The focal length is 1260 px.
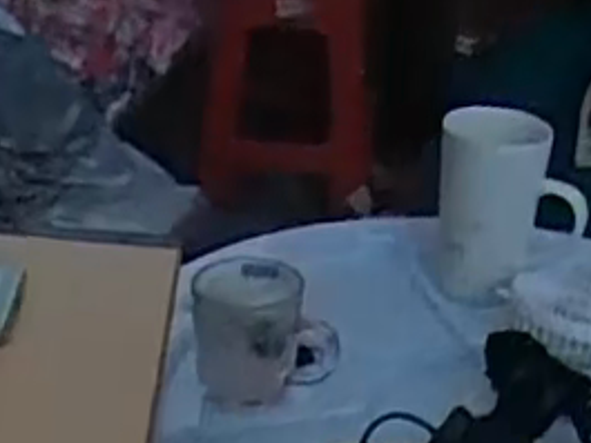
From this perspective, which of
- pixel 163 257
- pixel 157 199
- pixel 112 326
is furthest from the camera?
pixel 157 199

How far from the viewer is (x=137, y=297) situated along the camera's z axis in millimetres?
785

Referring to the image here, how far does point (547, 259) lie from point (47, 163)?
0.630 m

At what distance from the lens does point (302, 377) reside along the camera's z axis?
0.880 metres

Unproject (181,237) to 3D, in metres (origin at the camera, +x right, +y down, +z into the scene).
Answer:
(-0.127, 0.018, 1.441)

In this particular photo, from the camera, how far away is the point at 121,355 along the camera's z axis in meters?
0.752

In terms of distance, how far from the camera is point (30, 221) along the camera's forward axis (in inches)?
52.63

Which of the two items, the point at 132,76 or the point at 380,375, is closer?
the point at 380,375

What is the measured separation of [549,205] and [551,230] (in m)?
0.026

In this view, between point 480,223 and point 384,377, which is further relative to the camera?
point 480,223

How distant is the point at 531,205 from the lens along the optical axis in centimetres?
102.1

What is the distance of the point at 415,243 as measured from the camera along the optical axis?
1.094m

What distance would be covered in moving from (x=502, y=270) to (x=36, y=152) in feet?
2.043

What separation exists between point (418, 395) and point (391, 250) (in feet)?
0.731

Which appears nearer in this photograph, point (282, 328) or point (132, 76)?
point (282, 328)

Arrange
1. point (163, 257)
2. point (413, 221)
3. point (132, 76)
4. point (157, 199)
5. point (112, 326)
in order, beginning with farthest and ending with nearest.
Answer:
point (132, 76), point (157, 199), point (413, 221), point (163, 257), point (112, 326)

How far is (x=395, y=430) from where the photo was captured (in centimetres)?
83.9

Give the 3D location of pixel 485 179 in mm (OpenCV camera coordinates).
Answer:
(150, -34, 995)

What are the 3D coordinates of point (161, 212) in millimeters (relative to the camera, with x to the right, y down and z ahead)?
(-147, -10, 1423)

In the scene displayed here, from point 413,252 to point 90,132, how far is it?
2.178 feet

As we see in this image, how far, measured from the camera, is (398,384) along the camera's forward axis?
0.903 meters

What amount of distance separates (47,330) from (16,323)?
19mm

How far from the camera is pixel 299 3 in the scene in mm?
2403
